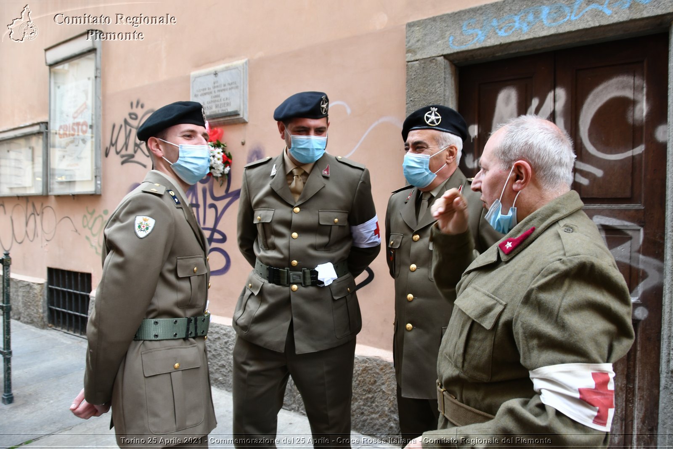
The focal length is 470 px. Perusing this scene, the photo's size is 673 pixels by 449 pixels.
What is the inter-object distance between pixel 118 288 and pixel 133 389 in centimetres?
39

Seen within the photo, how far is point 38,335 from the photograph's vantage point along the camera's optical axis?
6.07 metres

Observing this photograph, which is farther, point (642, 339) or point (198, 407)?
point (642, 339)

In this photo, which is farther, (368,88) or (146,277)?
(368,88)

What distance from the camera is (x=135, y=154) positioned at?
5.23 meters

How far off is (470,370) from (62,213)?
6.29 meters

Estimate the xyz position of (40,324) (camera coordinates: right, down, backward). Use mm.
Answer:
(-4034, 1357, -6406)

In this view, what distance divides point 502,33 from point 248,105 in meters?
2.28

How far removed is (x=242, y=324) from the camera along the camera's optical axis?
7.98ft

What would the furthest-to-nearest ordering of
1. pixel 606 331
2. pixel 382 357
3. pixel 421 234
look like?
pixel 382 357 > pixel 421 234 > pixel 606 331

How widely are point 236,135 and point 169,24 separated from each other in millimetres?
1644

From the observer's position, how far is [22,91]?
22.6 feet

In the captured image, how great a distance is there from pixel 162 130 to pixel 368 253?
1.25m

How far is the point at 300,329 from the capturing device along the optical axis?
7.68 ft

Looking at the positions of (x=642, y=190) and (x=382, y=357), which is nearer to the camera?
(x=642, y=190)

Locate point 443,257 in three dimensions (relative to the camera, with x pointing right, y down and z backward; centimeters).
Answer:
(40, 12, -177)

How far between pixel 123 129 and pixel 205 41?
154cm

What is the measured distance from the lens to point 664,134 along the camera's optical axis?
256cm

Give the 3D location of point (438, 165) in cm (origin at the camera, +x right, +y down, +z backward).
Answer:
(52, -30, -240)

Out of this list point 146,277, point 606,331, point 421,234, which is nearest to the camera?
point 606,331

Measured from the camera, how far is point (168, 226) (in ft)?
6.18

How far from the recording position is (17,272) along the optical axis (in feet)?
22.6

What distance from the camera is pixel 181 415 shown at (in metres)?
1.86
